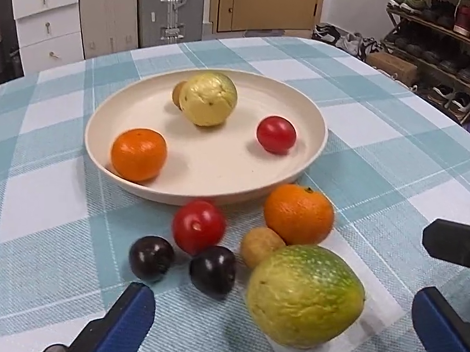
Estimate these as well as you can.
To put a marker next to the green fruit at (303,297) on the side nearest the red tomato at (200,224), should it go on the left or right of the green fruit at (303,297) in the photo? Return JSON. -> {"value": "left"}
Turning the picture a quarter turn counterclockwise, is the red tomato at (200,224) then above or below the green fruit at (303,297)? Return JSON. -> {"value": "below"}
A curtain is raised over the photo from its bottom edge. Which of the green fruit at (303,297) or the red tomato at (200,224) gets covered first? Return JSON. -> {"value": "the green fruit"}
